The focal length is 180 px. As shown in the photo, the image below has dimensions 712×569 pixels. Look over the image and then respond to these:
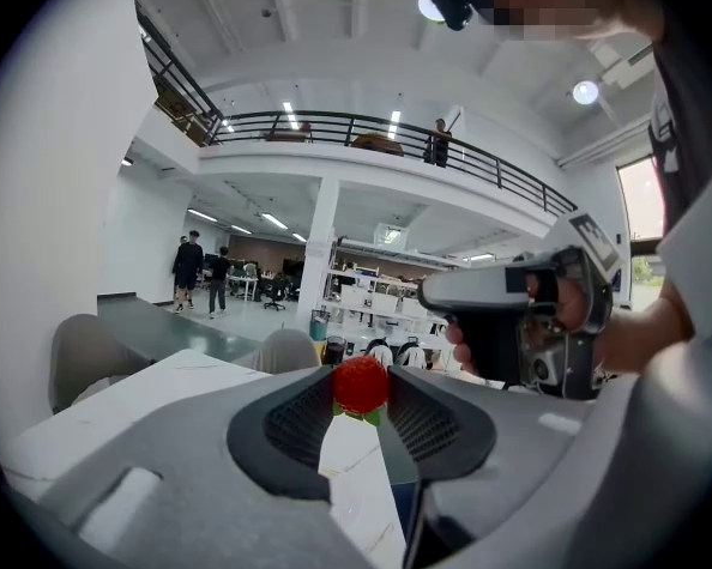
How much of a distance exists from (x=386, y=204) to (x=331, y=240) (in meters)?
1.634

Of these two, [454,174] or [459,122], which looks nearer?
[454,174]

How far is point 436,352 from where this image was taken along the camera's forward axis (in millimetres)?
2430

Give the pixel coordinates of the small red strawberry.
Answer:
(361, 383)

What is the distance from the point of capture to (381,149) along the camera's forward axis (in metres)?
2.418

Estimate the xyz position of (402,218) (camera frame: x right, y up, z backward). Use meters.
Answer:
(1.014, 1.463, -3.781)

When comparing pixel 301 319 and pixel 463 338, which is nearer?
pixel 463 338

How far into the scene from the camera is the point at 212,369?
1.627ft

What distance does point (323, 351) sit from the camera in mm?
2168

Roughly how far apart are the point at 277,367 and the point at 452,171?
2.980m

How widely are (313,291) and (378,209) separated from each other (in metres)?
2.325

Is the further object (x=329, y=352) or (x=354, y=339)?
(x=354, y=339)

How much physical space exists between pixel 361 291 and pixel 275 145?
95.04 inches

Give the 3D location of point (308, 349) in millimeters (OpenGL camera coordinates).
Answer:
(-233, -317, -850)

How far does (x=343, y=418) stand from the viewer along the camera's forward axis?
1.399 feet

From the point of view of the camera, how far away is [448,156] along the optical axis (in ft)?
7.742

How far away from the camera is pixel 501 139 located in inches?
102.16

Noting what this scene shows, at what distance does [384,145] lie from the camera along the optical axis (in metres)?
2.413
